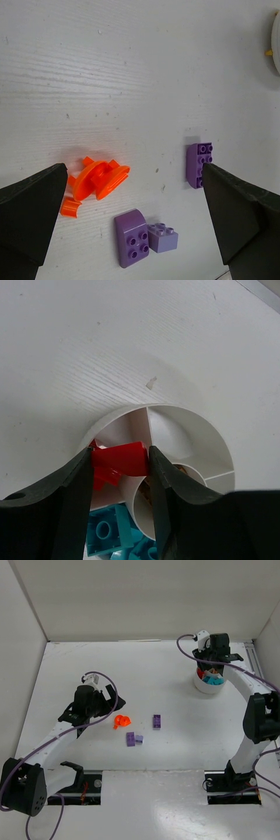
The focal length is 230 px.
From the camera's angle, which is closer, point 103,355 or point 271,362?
point 103,355

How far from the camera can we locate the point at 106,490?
19.3cm

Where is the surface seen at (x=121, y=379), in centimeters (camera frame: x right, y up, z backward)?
(-2.3, 4.9, -27.7)

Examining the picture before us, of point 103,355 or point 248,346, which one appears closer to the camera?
point 103,355

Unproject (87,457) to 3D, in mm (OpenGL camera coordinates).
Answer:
(-28, -20, -121)

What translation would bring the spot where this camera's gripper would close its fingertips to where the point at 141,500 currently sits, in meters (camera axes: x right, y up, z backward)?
(0.012, -0.045, -0.037)

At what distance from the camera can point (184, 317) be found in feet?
0.96

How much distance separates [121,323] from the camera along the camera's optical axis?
273mm

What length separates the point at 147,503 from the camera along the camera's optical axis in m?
0.19

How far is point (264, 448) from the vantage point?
1.118 ft

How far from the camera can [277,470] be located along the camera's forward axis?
35.0 cm

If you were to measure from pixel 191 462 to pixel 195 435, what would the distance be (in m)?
0.03

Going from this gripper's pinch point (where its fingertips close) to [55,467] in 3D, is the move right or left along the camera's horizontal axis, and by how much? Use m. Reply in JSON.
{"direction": "left", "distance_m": 0.086}

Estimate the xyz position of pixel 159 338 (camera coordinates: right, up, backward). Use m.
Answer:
(0.024, 0.101, -0.287)

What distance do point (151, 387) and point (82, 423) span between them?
96 millimetres

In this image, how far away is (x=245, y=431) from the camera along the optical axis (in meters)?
0.33

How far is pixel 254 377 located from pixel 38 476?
312 mm

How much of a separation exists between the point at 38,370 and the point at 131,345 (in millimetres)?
111

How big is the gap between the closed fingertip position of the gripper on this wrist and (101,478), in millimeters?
39

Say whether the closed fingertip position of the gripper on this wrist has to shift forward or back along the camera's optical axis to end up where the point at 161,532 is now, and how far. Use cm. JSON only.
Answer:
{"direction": "back", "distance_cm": 6.6}

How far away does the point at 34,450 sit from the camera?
0.834ft

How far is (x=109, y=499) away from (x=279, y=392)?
0.970 ft

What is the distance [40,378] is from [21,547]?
229 millimetres

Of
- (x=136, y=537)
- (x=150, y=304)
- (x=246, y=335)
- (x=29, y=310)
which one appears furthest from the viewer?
(x=246, y=335)

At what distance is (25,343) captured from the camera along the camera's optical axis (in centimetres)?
24.6

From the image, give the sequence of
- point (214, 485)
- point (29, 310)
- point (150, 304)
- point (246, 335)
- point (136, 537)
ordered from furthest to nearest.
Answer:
point (246, 335) > point (150, 304) > point (29, 310) > point (214, 485) > point (136, 537)
